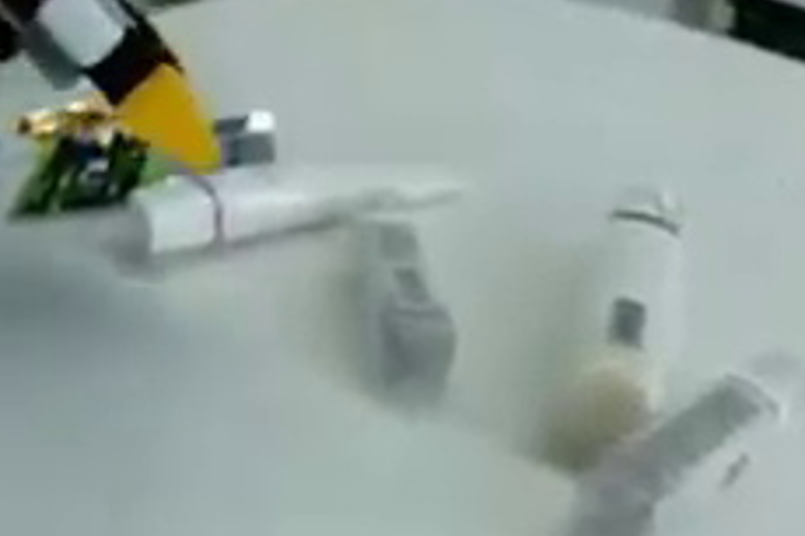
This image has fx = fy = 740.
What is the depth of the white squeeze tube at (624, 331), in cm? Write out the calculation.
Actual size: about 3.7 cm
Edge pixels: (577, 318), (675, 346)
Size in the image = sqrt((675 - 577)^2 + (346 - 318)^2) = 102 px
Distance = focal length * actual size / size in the image = 740 * 3.7 / 102 = 26.8 cm
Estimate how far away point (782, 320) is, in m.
0.348
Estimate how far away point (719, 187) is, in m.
0.472
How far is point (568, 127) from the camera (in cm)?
52.9
